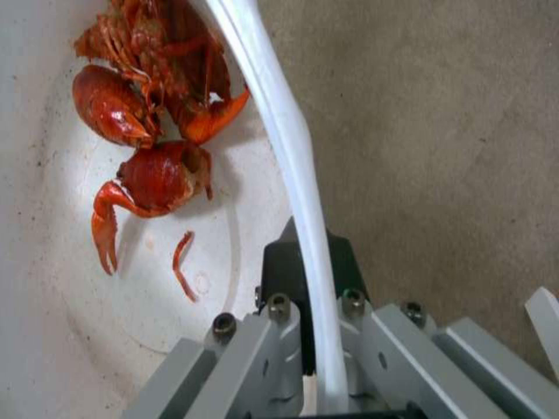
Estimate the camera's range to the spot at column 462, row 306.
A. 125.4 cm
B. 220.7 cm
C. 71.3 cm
C.
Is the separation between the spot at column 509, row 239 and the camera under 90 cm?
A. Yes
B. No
A.
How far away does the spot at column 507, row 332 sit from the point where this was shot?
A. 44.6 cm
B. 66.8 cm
B.
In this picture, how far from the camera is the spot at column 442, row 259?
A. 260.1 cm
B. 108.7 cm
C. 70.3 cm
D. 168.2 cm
C.
